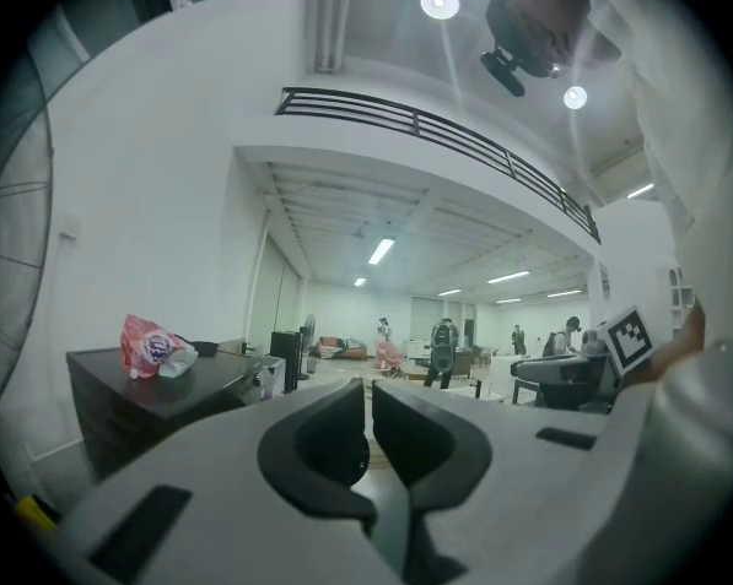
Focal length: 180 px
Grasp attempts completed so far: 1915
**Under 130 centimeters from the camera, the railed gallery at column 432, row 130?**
No

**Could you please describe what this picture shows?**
A fisheye view past a gripper's dark jaws shows a large white-walled room with a railed upper level, several people in the background, and a crumpled bag on a dark cabinet to the left.

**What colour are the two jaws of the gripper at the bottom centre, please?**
The gripper's jaws are black.

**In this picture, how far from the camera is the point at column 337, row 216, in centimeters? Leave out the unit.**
278

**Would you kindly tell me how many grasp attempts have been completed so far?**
So far, 1915 grasp attempts have been completed.

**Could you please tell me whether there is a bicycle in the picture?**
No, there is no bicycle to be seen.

